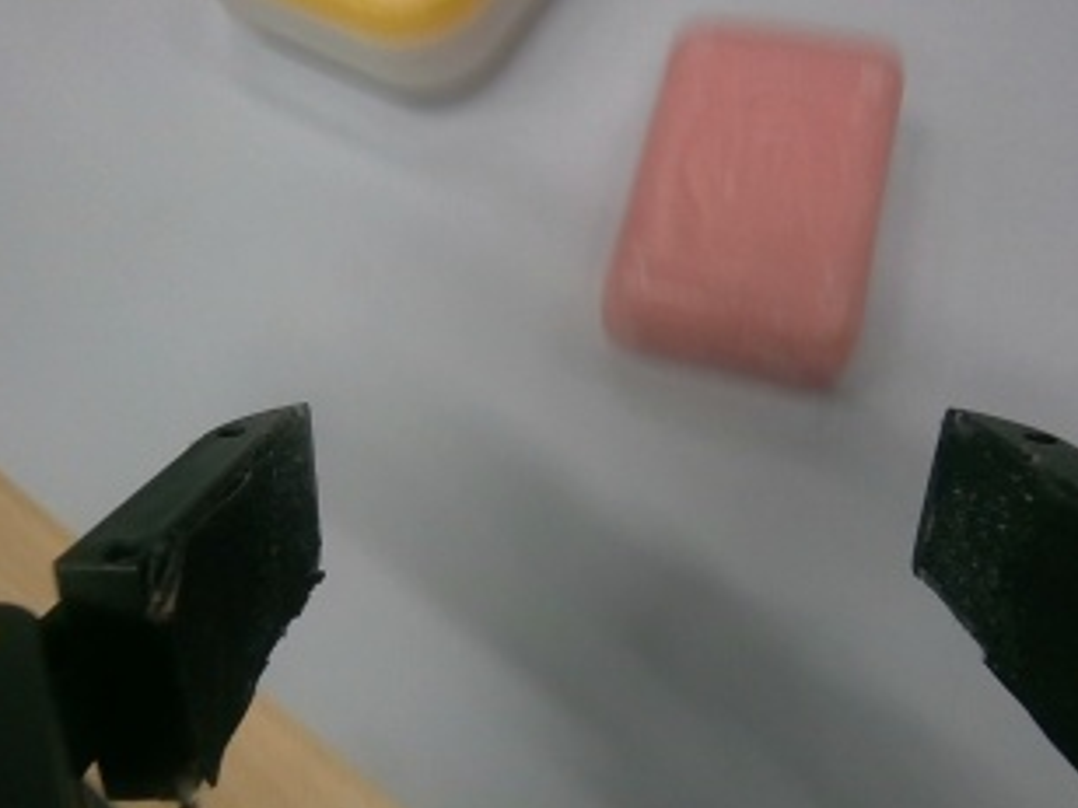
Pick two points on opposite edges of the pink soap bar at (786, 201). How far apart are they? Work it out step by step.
Real size: about 4.9 cm
Edge pixels: (643, 170), (876, 222)
Apparent size = sqrt((876 - 643)^2 + (222 - 170)^2) = 239 px
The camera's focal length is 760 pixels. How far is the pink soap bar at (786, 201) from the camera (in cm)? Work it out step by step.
Depth = focal length * real size / apparent size = 760 * 4.9 / 239 = 15.6 cm
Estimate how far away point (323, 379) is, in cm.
19.0
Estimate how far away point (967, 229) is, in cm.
18.0
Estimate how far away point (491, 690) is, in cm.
16.3
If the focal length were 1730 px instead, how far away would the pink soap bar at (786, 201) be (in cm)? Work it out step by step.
Depth = focal length * real size / apparent size = 1730 * 4.9 / 239 = 35.5 cm
